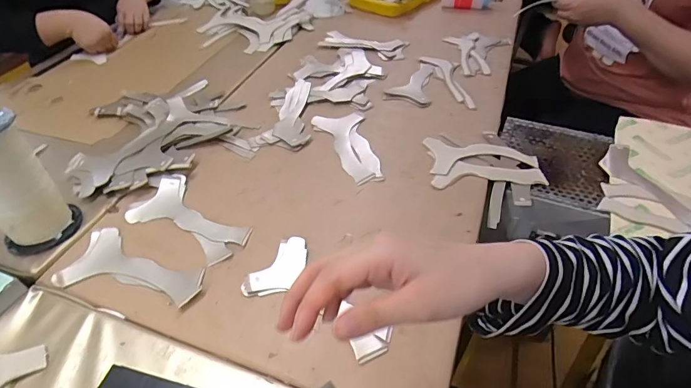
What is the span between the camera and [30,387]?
0.424 meters

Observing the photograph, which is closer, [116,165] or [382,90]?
[116,165]

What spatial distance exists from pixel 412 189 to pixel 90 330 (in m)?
0.446

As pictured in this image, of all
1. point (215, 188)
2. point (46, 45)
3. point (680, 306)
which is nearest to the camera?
point (680, 306)

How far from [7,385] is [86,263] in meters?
0.154

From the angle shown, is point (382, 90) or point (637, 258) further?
point (382, 90)

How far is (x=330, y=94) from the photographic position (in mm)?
783

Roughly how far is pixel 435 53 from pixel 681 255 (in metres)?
0.688

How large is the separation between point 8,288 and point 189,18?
93.4 centimetres

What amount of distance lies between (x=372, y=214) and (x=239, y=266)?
0.190 metres

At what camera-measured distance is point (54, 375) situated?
1.418 ft

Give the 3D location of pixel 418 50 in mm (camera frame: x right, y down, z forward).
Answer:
(162, -319, 913)

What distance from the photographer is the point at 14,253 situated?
546 millimetres

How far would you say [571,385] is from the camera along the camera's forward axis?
89.8cm

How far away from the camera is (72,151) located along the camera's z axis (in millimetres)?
690

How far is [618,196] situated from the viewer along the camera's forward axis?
24.03 inches

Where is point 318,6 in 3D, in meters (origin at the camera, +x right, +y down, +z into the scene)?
(-0.070, -0.492, 1.078)

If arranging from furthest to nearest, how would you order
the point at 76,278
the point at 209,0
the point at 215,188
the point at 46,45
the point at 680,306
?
the point at 209,0 > the point at 46,45 > the point at 215,188 > the point at 76,278 > the point at 680,306

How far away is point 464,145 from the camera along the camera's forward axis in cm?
67.1

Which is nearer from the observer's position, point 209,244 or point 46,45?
point 209,244

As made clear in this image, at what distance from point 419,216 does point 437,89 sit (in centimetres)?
33.6

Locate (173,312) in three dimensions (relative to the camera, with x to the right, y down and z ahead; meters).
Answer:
(-0.204, 0.140, 0.485)

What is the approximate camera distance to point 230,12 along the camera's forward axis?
1104 millimetres
